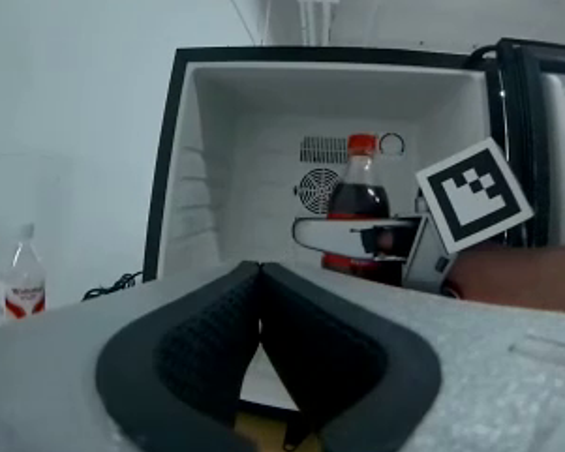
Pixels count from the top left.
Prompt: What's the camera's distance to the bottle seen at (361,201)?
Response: Depth: 27.1 centimeters.

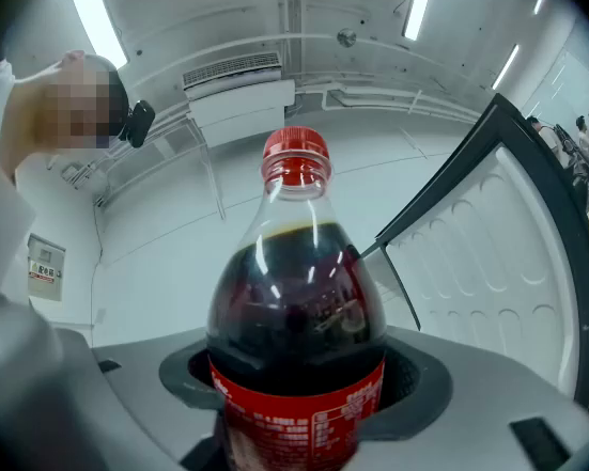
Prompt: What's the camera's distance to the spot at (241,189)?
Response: Depth: 154.4 centimeters.

